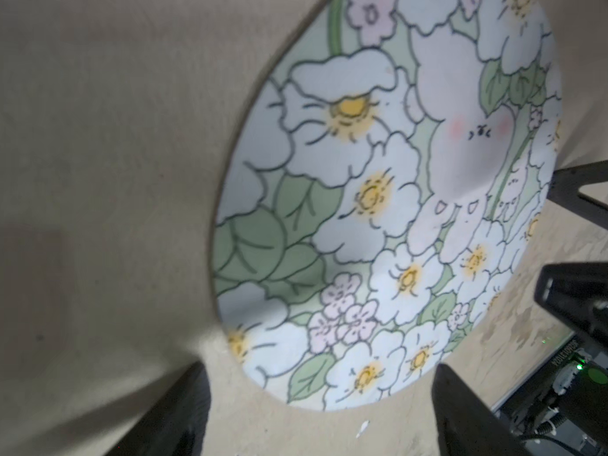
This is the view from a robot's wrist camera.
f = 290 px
- How should the gripper move laterally to back off from the flower coaster at (x=383, y=193): to the right or to the left?
= left
- Considering only vertical motion in the image, which direction moves the gripper away from the flower coaster at (x=383, y=193)?
= down
